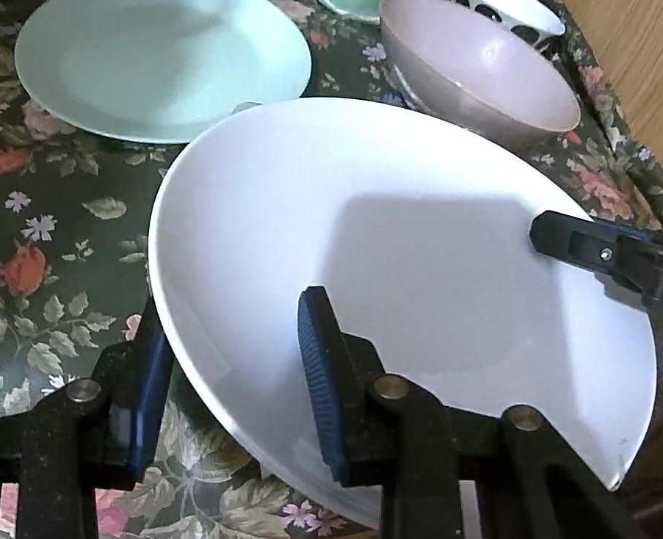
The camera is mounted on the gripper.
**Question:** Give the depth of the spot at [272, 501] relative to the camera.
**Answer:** The camera is 14.9 centimeters from the spot at [272, 501].

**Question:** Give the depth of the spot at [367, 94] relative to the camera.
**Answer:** The camera is 28.6 centimeters from the spot at [367, 94].

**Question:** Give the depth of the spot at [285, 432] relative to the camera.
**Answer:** The camera is 10.6 centimeters from the spot at [285, 432].

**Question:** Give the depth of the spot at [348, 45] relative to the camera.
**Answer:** The camera is 31.3 centimeters from the spot at [348, 45].

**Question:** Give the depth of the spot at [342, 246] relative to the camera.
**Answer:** The camera is 16.1 centimeters from the spot at [342, 246].

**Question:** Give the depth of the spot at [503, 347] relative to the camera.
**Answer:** The camera is 15.9 centimeters from the spot at [503, 347].

